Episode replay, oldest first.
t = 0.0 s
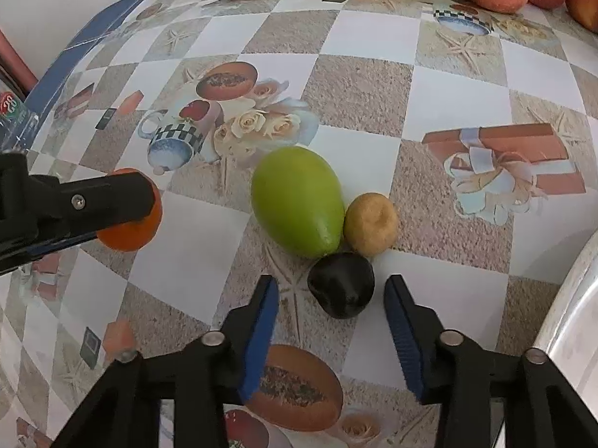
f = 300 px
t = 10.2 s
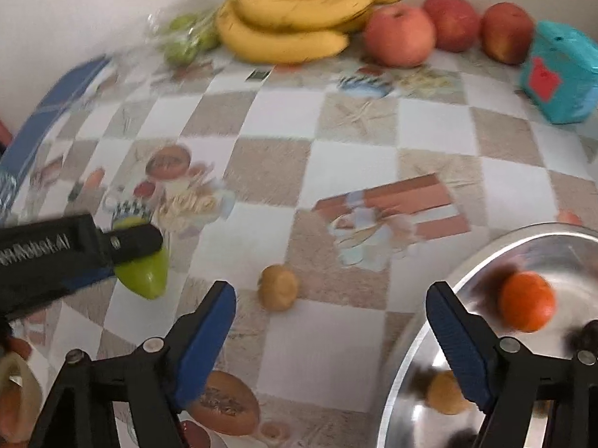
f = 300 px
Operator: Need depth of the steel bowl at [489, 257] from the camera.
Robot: 5.4 inches
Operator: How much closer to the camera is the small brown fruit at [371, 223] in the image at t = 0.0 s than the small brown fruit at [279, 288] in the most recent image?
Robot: 1.5 inches
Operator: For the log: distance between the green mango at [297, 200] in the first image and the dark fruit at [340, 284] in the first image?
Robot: 1.4 inches
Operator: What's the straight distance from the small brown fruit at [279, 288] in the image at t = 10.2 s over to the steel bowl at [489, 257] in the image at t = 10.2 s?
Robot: 4.5 inches
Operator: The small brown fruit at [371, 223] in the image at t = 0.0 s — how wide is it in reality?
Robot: 0.9 inches
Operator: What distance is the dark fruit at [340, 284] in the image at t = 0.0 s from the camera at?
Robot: 4.3 inches
